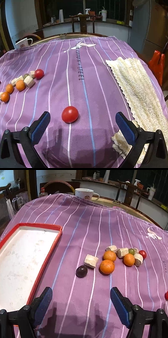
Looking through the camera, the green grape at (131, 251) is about 0.263 m away.
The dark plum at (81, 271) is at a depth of 0.205 m.
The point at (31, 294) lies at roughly 0.147 m from the camera.
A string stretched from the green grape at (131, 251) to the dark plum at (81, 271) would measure 0.169 m.
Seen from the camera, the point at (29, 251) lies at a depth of 0.246 m.
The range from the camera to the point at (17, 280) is 0.182 m.
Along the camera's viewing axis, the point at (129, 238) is 0.333 m out.
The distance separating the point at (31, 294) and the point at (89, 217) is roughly 0.376 m.
